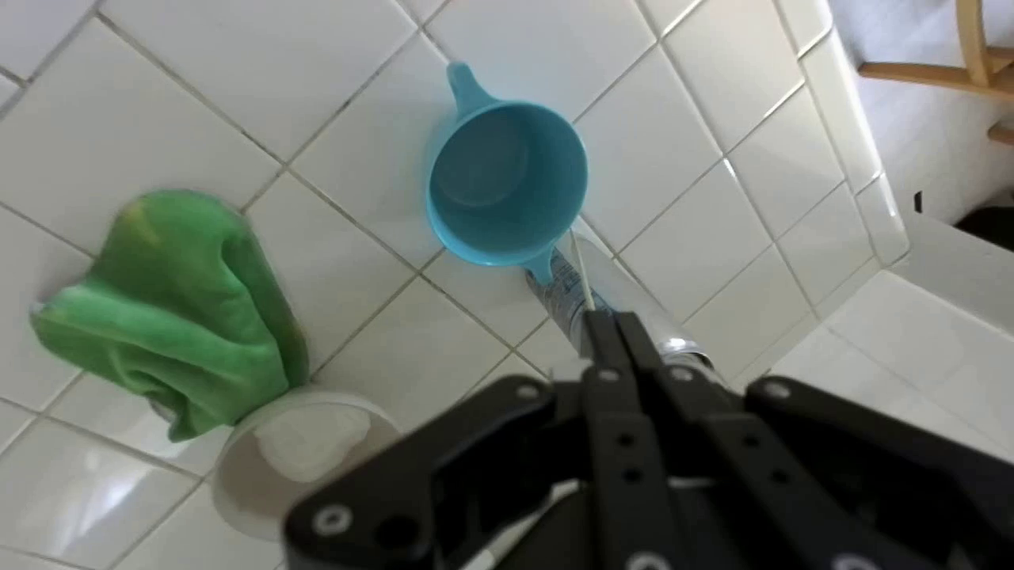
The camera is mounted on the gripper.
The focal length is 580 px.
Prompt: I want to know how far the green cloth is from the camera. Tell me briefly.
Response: Around 33.8 centimetres.

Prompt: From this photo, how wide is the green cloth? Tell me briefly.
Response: About 13.4 centimetres.

